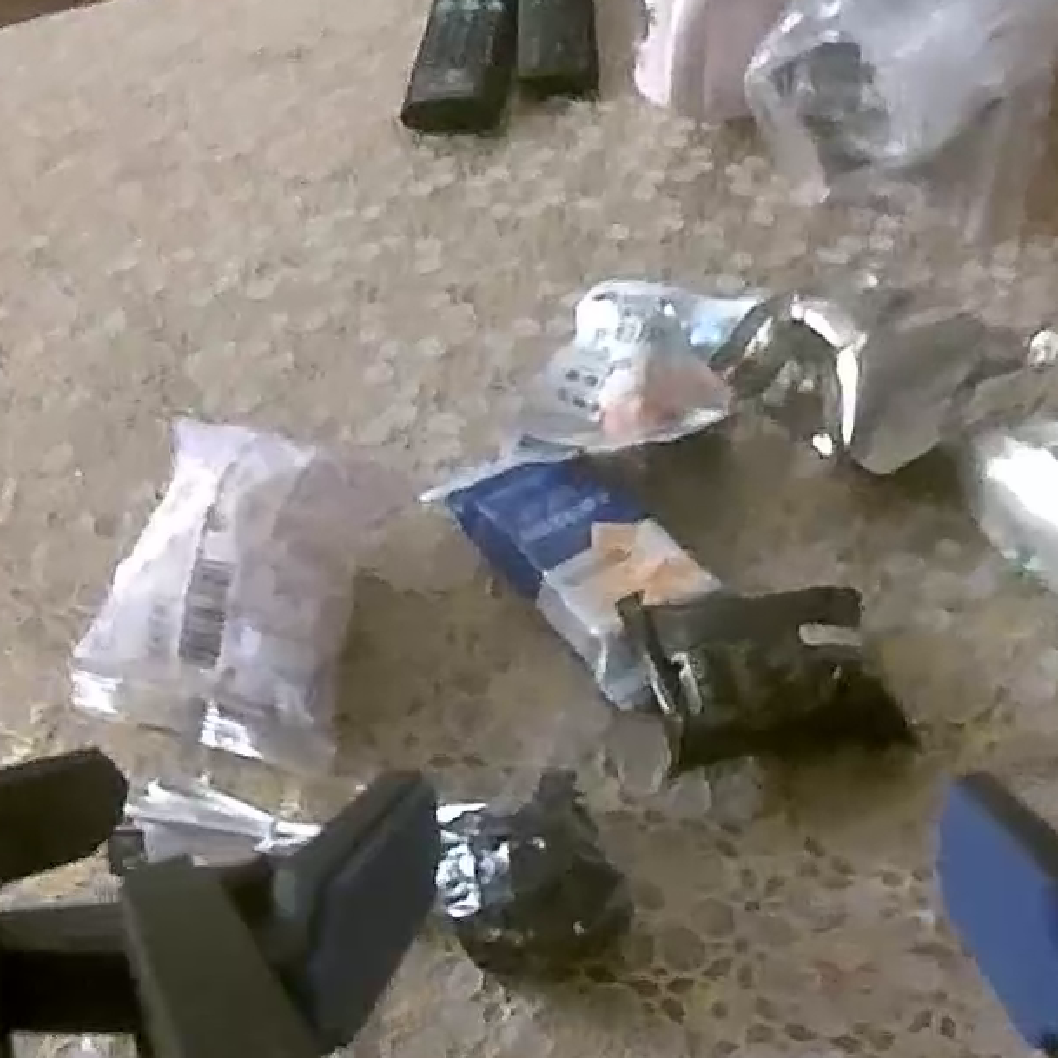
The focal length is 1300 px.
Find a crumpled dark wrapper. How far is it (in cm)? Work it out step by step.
Position in the image: (535, 876)
Endpoints: (499, 800), (557, 977)
Span in the image = sqrt((557 - 499)^2 + (977 - 800)^2) = 186 px
Real span ≈ 4.3 cm
Depth = focal length * real span / span in the image = 1300 * 4.3 / 186 = 30.1 cm
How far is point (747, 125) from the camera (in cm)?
55.9
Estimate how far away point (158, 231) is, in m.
0.49
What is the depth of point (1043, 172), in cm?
54.8
